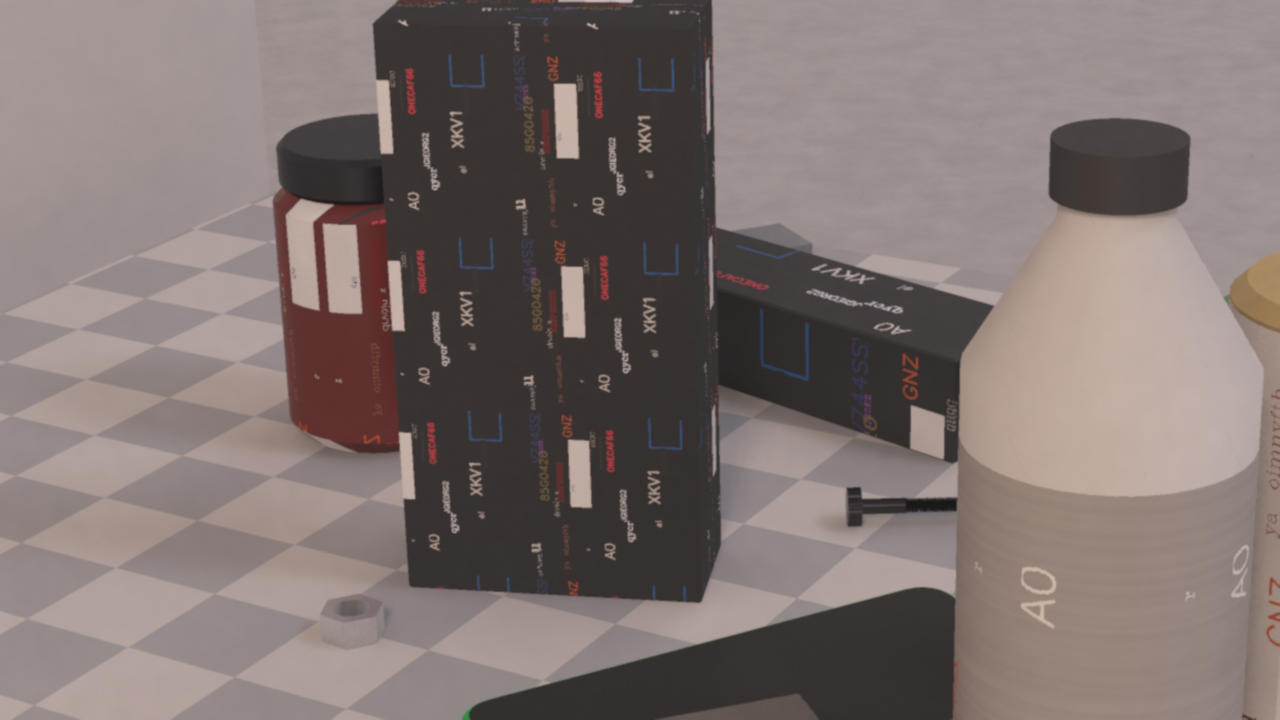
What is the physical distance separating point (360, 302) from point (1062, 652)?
32.6 centimetres

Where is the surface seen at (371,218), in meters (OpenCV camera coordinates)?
(-0.085, -0.045, 0.822)

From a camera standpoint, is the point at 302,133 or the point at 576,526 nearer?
the point at 576,526

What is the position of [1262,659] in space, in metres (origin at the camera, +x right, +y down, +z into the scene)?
(0.153, 0.074, 0.639)

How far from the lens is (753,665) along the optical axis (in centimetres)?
69.3

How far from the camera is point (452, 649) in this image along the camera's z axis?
0.72 meters

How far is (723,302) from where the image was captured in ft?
2.92

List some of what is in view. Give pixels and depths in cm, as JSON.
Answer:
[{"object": "bolt", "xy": [891, 505], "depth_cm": 78.9}, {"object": "bottle", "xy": [1107, 458], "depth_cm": 55.5}]

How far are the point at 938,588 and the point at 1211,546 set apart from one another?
190 mm

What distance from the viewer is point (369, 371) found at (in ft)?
2.75

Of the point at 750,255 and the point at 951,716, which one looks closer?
the point at 951,716

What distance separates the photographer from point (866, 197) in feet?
10.62

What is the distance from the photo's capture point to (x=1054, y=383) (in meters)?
0.56

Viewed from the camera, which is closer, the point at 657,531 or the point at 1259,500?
the point at 1259,500

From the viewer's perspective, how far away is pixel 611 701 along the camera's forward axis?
677 mm

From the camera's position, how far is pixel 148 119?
1.12 metres

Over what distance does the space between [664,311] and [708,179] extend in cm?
4.1

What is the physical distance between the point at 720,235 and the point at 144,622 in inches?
11.37
